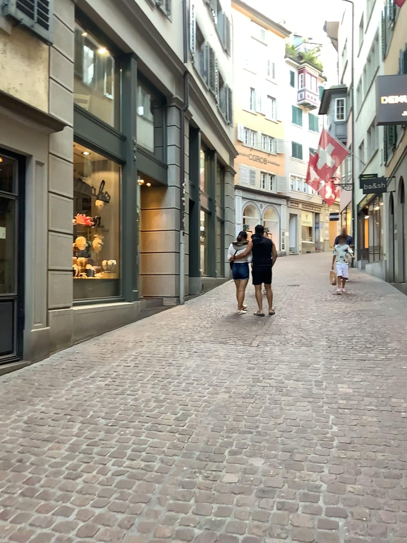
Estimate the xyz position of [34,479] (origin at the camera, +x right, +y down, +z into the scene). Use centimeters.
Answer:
(-95, 121, 255)

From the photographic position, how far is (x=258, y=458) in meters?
2.74

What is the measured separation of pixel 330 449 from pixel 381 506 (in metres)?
0.60

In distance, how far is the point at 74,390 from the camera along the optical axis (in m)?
4.04

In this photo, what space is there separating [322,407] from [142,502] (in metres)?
1.75

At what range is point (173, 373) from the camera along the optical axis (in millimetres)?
4543

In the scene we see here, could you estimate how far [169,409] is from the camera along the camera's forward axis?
3.59m

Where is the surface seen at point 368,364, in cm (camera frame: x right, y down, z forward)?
(171, 102, 466)

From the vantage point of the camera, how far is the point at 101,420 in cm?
338

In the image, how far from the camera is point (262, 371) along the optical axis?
4562mm

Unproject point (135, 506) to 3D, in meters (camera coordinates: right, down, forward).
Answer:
(-0.34, 1.22, 2.28)

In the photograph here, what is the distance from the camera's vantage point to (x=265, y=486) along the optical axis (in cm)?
243

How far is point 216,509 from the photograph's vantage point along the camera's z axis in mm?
2238

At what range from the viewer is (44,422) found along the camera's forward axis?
11.0 feet
